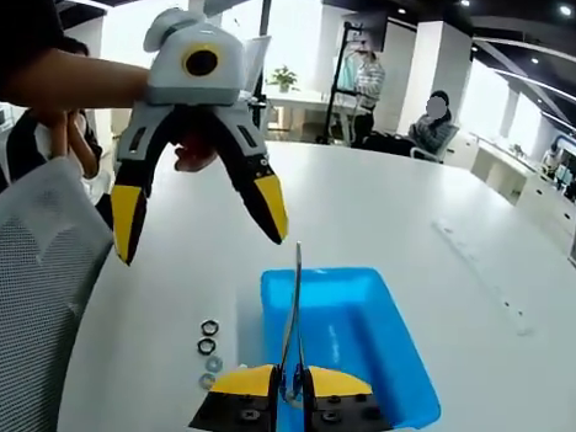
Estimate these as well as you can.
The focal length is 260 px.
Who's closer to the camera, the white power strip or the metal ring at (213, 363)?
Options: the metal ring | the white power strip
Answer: the metal ring
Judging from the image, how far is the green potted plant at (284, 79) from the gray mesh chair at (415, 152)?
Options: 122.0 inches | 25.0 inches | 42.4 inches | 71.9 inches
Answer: 71.9 inches
